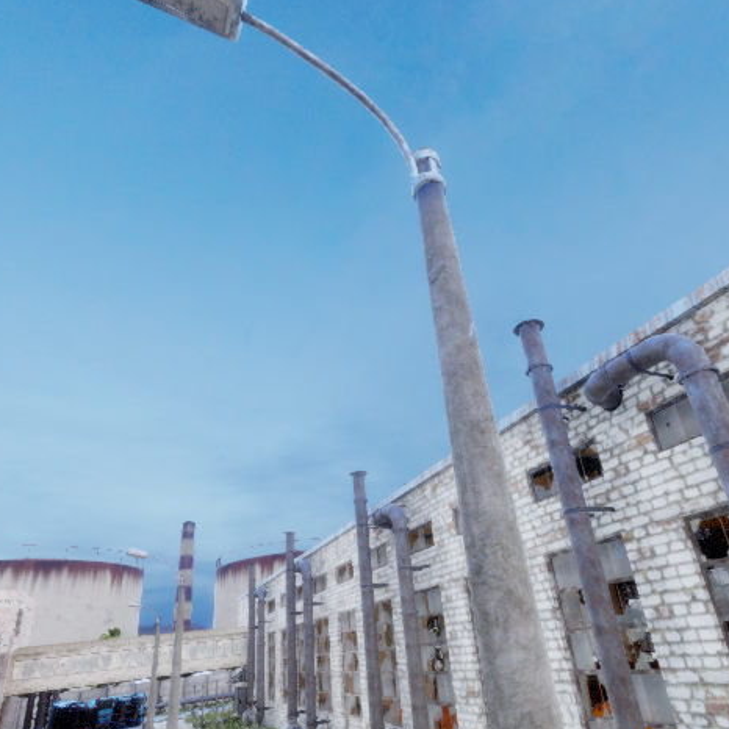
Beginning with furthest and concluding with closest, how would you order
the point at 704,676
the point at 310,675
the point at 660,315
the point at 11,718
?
the point at 11,718
the point at 310,675
the point at 660,315
the point at 704,676

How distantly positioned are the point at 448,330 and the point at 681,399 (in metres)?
9.82

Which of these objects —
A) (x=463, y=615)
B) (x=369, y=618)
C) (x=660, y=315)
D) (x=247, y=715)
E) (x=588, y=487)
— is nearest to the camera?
(x=660, y=315)

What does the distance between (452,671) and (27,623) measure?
47.8 meters

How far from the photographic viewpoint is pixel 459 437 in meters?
3.14

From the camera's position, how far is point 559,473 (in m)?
12.1

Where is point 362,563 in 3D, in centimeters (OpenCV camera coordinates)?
(-3, 940, 2265)

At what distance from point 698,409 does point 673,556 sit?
141 inches

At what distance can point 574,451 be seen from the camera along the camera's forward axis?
528 inches

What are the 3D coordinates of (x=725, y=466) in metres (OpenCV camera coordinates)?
(6.50, 1.86, 8.36)

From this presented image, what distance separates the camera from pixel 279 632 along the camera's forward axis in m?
38.7

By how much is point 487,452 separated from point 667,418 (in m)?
17.9

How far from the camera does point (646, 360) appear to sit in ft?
34.0

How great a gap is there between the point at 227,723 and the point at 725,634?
44765 mm

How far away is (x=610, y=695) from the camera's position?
9.65 meters

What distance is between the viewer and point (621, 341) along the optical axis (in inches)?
479

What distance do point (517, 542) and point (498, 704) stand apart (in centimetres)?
84

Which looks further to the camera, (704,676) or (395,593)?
(395,593)

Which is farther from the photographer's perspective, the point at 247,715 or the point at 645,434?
the point at 247,715

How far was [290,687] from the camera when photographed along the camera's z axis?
30517 millimetres

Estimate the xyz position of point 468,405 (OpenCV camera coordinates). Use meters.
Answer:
(0.69, 0.29, 3.20)

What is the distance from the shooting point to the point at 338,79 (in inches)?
182

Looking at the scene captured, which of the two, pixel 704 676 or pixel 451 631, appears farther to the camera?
pixel 451 631
